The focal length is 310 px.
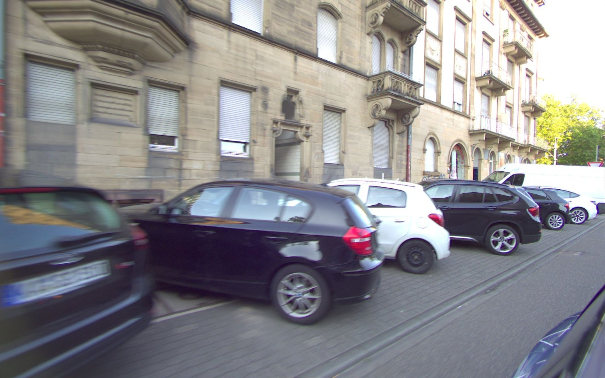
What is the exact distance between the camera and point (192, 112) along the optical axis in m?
8.50

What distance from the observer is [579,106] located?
64.3m

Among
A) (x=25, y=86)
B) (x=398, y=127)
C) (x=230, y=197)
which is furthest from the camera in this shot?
(x=398, y=127)

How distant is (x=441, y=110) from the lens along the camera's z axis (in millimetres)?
17587

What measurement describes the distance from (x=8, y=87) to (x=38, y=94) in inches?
19.9

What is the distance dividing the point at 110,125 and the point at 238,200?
215 inches

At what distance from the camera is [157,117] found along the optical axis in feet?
26.7

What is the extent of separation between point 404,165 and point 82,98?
1294 centimetres

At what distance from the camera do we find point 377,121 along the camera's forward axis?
14.2 meters

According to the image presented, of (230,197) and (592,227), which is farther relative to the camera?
(592,227)

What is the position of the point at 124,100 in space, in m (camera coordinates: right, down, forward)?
(-4.25, -1.99, 7.62)

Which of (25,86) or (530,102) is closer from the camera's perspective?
(25,86)

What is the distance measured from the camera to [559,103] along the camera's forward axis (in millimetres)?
67825

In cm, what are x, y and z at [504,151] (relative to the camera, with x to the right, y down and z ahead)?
(1588, -255, 2411)

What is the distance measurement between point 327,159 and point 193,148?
5419 mm

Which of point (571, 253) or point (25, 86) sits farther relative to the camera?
point (571, 253)

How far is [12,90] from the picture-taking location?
6186mm

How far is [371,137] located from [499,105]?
52.7 ft

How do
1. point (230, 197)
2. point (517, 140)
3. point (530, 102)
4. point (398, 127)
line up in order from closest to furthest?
point (230, 197) < point (398, 127) < point (517, 140) < point (530, 102)

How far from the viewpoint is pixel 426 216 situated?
201 inches

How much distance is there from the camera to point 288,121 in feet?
35.0

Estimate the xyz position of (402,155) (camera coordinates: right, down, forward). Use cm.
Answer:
(501, -138, 1511)

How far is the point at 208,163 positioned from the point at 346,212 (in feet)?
20.6
